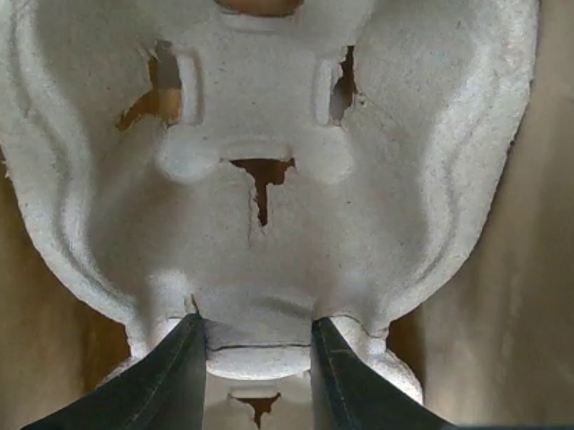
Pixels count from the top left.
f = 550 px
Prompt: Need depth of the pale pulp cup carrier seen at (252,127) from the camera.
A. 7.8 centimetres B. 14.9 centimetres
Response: B

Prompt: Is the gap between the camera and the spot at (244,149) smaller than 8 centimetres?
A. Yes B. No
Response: B

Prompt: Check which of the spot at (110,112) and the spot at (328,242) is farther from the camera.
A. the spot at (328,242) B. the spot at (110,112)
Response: A

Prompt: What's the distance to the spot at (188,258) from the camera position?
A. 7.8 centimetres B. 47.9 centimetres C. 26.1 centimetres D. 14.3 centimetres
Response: D

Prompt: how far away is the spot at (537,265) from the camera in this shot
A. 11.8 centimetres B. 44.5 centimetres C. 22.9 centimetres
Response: A

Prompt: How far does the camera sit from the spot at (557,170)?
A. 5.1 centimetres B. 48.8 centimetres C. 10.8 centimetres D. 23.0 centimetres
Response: C

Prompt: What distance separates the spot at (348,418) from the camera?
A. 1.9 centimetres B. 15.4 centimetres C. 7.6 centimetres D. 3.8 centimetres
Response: C

